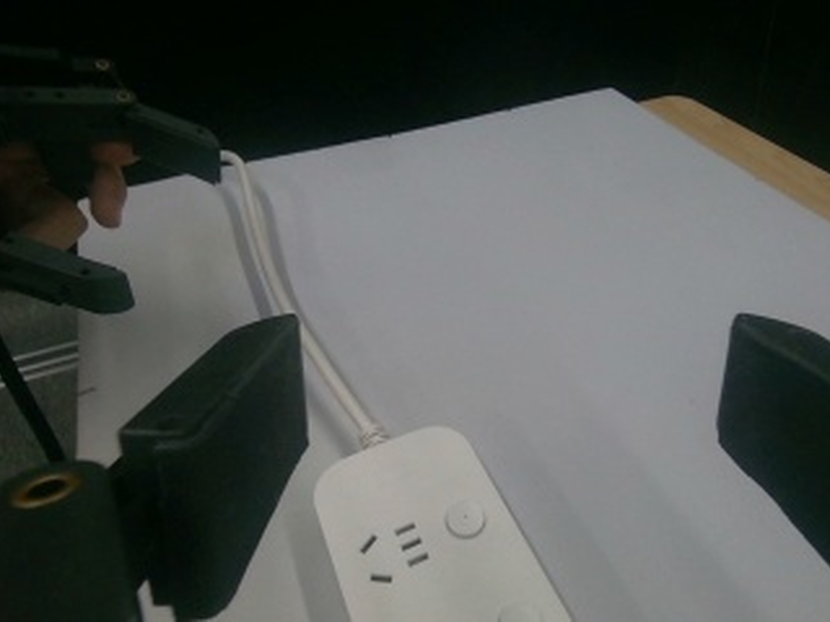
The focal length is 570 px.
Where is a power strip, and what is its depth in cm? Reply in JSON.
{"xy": [431, 555], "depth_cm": 20.5}
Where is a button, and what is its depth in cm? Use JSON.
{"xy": [468, 511], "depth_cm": 21.6}
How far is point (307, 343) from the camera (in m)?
0.299
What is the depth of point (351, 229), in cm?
40.8
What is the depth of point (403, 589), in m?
0.196
